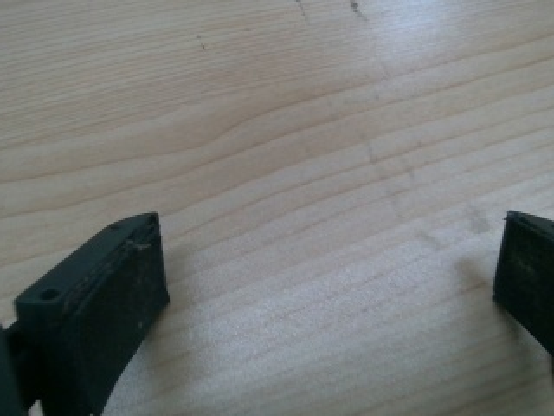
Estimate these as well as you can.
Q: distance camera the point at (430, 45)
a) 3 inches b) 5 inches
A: b
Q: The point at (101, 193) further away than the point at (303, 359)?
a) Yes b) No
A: a
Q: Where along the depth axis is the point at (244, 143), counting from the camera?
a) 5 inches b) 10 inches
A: a
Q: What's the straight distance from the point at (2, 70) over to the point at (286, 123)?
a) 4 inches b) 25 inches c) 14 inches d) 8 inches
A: a
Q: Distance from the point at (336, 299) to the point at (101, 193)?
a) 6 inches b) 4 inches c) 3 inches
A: c
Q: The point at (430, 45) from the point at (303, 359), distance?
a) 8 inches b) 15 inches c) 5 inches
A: c
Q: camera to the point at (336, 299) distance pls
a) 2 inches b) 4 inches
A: b
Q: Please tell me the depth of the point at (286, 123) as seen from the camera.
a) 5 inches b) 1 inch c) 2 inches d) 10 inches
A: a
